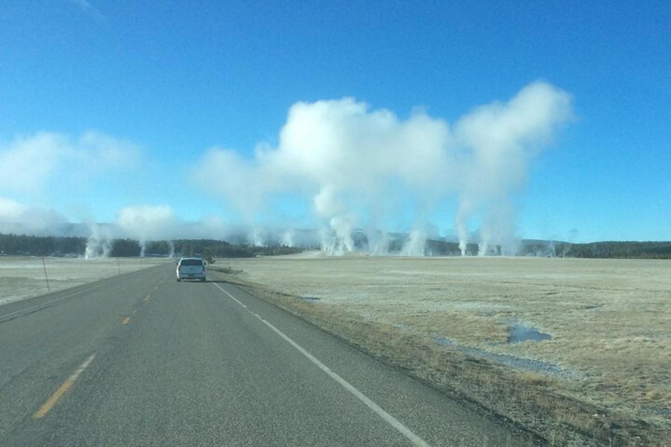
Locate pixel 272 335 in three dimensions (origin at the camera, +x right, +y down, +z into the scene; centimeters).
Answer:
(-165, 291, 1603)

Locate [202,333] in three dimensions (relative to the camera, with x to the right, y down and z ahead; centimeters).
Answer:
(-350, 290, 1623)

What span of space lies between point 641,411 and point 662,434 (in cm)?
180

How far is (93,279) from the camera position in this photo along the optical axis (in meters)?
58.1

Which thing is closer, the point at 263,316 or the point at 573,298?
the point at 263,316

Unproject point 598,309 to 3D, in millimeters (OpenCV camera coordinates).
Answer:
(11972, 3940, 28188)

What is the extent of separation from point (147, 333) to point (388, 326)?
861 cm

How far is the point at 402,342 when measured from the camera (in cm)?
1636

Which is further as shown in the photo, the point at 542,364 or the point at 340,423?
the point at 542,364

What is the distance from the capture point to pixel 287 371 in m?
10.8

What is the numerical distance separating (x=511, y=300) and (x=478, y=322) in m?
10.8

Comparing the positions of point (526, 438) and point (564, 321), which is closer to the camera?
point (526, 438)

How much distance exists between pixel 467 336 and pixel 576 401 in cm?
889

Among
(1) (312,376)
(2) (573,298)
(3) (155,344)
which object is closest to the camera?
(1) (312,376)

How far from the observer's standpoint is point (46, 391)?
9.07 m

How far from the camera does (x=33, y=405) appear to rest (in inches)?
324

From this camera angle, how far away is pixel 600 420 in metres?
8.90

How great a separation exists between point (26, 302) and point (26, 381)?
21203 mm

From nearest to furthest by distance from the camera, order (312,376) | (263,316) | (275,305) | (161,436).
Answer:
(161,436) → (312,376) → (263,316) → (275,305)

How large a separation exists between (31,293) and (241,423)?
1337 inches

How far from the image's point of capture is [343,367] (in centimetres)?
1137

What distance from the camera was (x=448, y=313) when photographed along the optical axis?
25.8 metres

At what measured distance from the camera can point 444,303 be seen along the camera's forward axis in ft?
101
